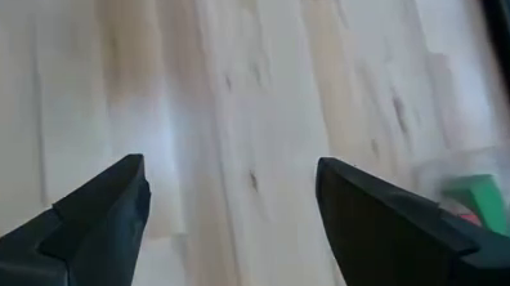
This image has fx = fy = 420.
[request] Give the along-axis distance from the fingertip plane to the green block located at (470,190). [m]
[reply] 0.199 m
[request] Say the move that gets the fingers lined up with the green block located at (470,190). [m]
[reply] 0.213 m right, 0.131 m down
